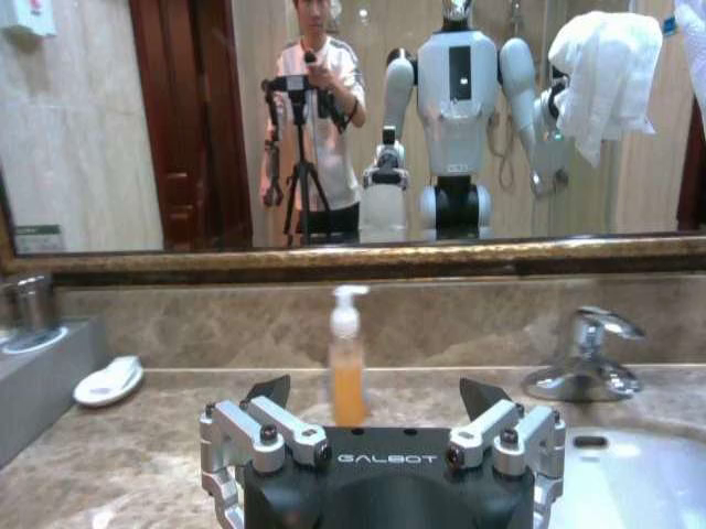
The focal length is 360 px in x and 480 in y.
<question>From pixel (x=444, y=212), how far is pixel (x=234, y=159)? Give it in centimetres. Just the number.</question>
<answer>128.2</answer>
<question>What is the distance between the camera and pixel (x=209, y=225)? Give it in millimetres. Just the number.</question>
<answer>1945</answer>
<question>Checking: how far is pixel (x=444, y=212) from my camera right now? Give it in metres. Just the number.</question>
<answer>1.013</answer>
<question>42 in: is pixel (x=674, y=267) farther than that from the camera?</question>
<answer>no</answer>
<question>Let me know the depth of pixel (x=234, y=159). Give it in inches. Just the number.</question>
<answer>74.2</answer>
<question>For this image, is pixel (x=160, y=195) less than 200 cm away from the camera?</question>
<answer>yes</answer>
